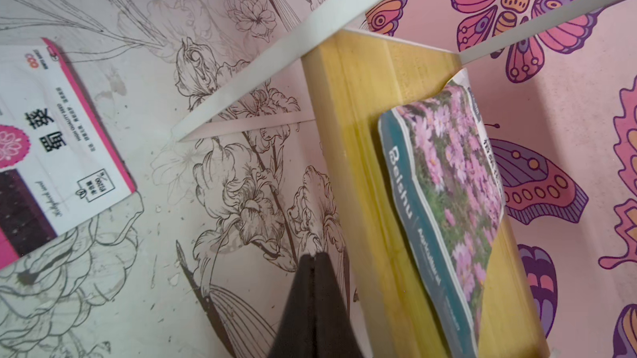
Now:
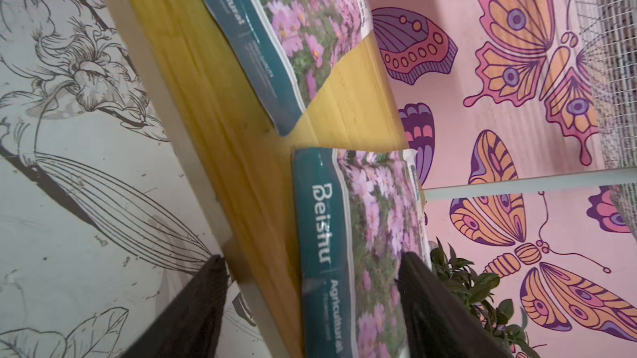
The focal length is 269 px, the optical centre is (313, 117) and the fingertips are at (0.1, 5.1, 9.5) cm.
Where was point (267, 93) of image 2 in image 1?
[456, 349]
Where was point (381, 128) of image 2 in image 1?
[523, 326]
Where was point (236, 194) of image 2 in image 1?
out of view
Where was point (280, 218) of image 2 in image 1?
out of view
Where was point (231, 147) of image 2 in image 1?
out of view
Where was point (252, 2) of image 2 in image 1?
[444, 258]
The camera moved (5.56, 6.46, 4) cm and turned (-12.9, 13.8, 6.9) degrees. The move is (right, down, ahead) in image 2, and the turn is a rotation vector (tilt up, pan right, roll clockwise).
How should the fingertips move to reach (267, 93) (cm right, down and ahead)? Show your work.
In image 1: (456, 349)
Lens distortion: small, but non-square pixels can throw off triangulation
Depth ≈ 10.2 cm
Right of the camera = (x - centre x) × depth / focal length = (267 - 313) × 10.2 / 269 = -1.7 cm
Down from the camera = (y - centre y) × depth / focal length = (93 - 117) × 10.2 / 269 = -0.9 cm
Offset = (right, down, depth) - fingertips = (-1.7, -0.9, 10.2) - (0.1, 5.1, 9.5) = (-1.8, -6.0, 0.7) cm
Between the fingers? no
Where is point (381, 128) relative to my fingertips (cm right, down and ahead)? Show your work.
In image 1: (523, 326)
Lens distortion: small, but non-square pixels can throw off triangulation
Depth ≈ 20.5 cm
Right of the camera = (x - centre x) × depth / focal length = (381 - 313) × 20.5 / 269 = 5.2 cm
Down from the camera = (y - centre y) × depth / focal length = (128 - 117) × 20.5 / 269 = 0.8 cm
Offset = (right, down, depth) - fingertips = (5.2, 0.8, 20.5) - (0.1, 5.1, 9.5) = (5.1, -4.3, 11.0) cm
Between the fingers? no
